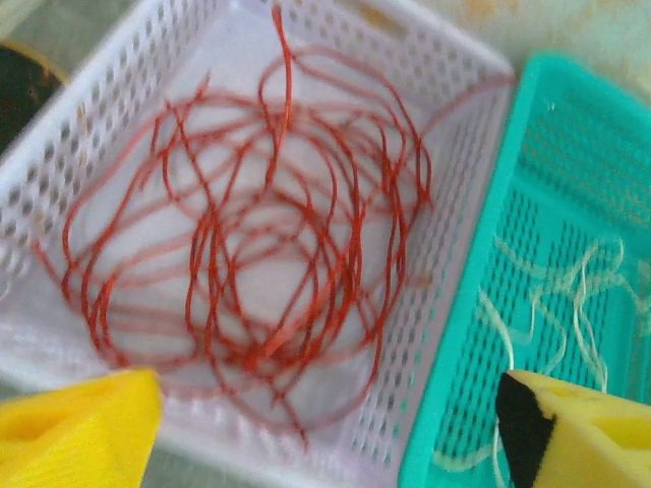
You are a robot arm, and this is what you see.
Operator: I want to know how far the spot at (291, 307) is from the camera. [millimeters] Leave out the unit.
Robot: 294
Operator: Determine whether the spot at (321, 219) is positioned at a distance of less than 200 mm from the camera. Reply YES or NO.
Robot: NO
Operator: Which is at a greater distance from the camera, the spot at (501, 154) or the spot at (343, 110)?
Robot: spot at (343, 110)
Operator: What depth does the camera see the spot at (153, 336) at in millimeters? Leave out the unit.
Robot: 263
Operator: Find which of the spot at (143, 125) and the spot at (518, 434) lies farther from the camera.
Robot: spot at (143, 125)
